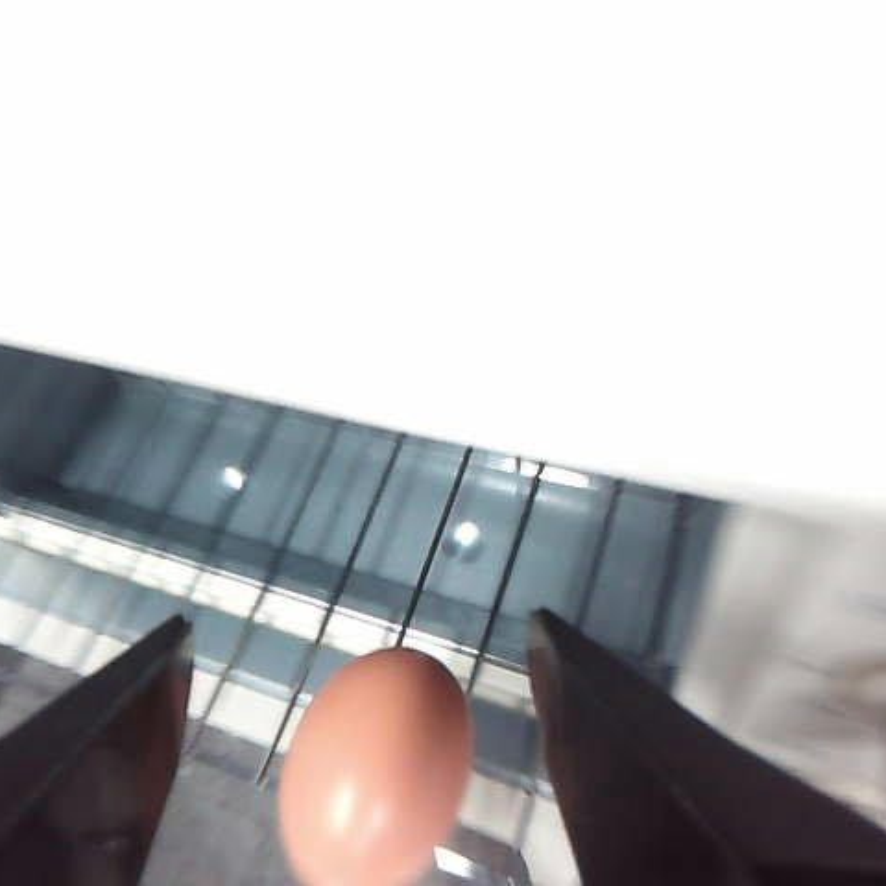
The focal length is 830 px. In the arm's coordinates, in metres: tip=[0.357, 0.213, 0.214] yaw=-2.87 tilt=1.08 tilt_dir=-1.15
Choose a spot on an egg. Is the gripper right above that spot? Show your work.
Egg: pixel (377, 757)
Spot straight below the gripper: (406, 713)
Offset right in the picture ~ -0.005 m
Offset up in the picture ~ -0.007 m
Picture right, in the arm's axes = (cos(yaw), sin(yaw)) = (cos(-2.87), sin(-2.87)) = (-0.963, -0.268)
Picture up, in the arm's axes = (-sin(yaw), cos(yaw)) = (0.268, -0.963)
Move = offset right * picture right + offset up * picture up = -0.005 * (-0.963, -0.268) + (-0.007) * (0.268, -0.963) = (0.003, 0.008) m
New position = tip + move = (0.357, 0.213) + (0.003, 0.008) = (0.360, 0.221) m
Distance to move = sqrt(0.003**2 + 0.008**2) = 0.009 m
Lined up (within 0.02 m)? 0.009 < 0.02, so yes
